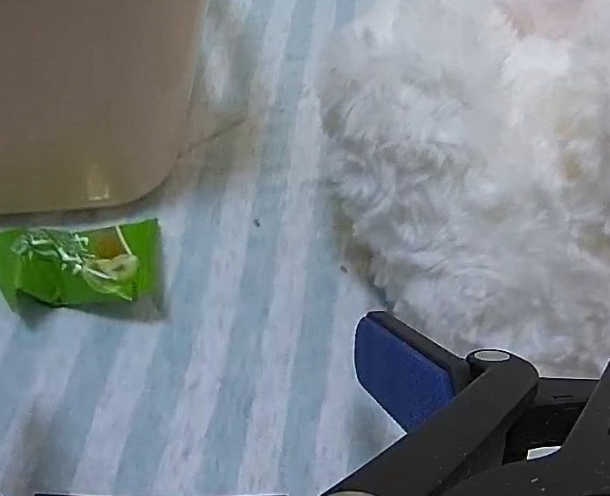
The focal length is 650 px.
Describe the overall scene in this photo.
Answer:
A fluffy white item, a small green wrapped packet and a smooth beige-brown object rest on a striped cloth. Part of a black gripper with a blue pad reaches in from the lower right.
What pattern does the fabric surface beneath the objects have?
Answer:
It has light blue and white stripes.
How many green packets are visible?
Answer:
Just one
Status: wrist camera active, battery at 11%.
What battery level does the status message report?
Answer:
11%
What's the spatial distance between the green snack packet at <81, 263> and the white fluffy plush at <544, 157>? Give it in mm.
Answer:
About 155 millimeters.
